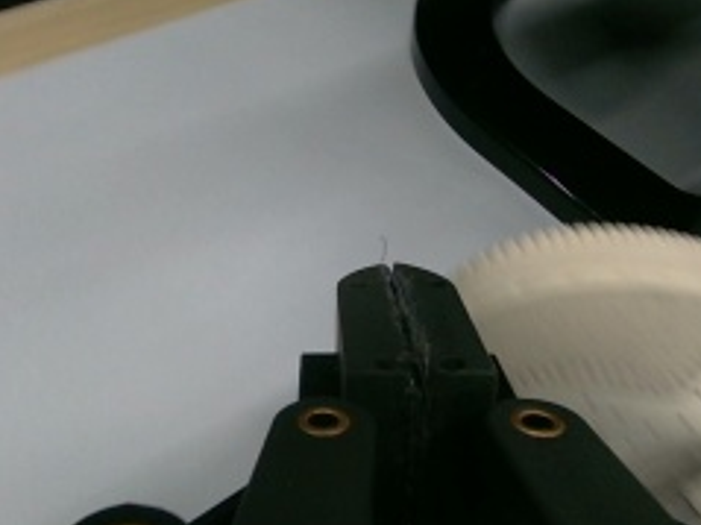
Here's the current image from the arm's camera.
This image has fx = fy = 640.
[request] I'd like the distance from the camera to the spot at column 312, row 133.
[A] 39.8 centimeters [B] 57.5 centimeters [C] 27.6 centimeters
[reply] [C]
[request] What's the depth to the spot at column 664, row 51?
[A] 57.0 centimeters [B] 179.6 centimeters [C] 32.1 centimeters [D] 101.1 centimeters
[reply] [C]
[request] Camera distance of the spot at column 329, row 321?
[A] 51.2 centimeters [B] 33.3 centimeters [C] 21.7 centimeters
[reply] [C]
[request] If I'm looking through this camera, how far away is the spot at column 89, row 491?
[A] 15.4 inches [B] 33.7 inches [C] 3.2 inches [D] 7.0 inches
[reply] [D]
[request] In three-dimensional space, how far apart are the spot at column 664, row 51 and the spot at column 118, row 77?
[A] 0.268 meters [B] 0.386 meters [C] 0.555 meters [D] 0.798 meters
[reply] [A]
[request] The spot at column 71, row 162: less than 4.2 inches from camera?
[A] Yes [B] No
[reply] [B]
